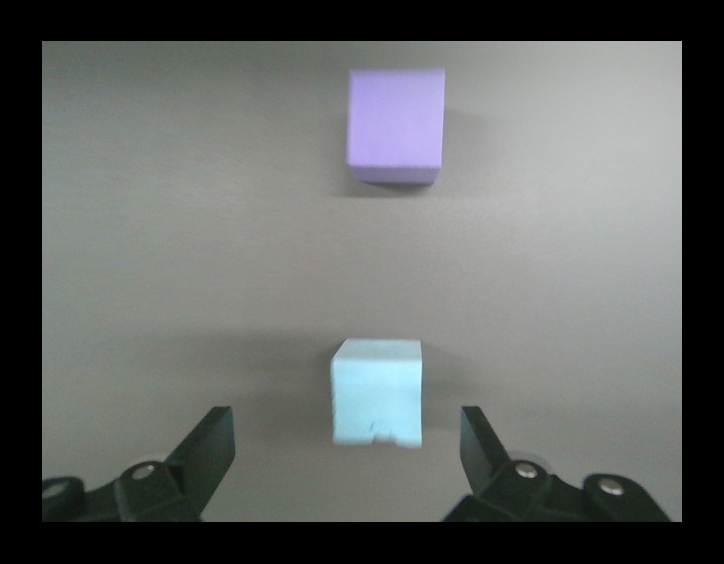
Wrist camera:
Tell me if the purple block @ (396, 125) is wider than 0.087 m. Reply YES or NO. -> NO
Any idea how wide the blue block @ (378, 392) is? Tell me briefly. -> Width-wise, the blue block @ (378, 392) comes in at 0.058 m.
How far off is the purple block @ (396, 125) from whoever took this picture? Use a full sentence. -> The purple block @ (396, 125) appears at a camera distance of 0.249 m.
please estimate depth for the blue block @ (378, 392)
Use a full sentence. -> The photo places the blue block @ (378, 392) at a depth of 0.247 m.
